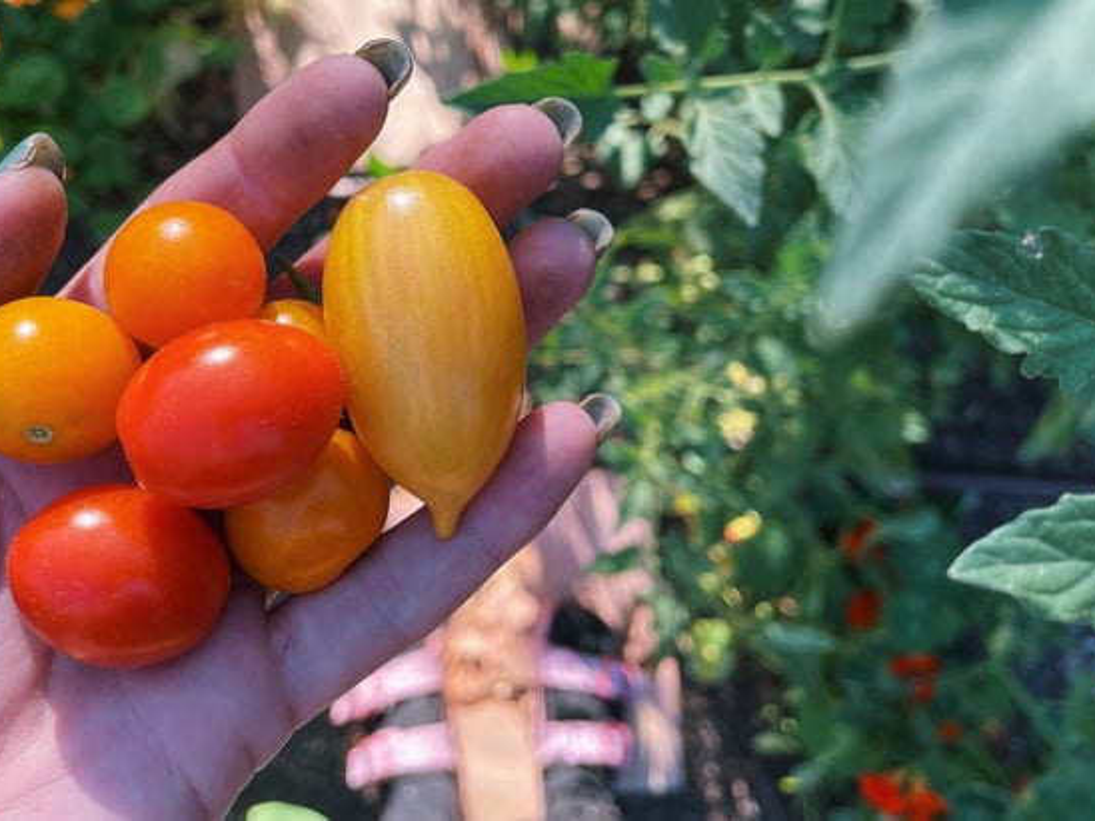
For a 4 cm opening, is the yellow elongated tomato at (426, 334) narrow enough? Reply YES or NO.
YES
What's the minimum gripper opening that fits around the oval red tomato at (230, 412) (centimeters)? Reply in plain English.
About 2.5 cm.
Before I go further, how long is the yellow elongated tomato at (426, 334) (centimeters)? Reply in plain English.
Roughly 5.2 cm at its longest.
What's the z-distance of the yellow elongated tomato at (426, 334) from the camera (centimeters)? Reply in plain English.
Its depth is about 24.5 cm.
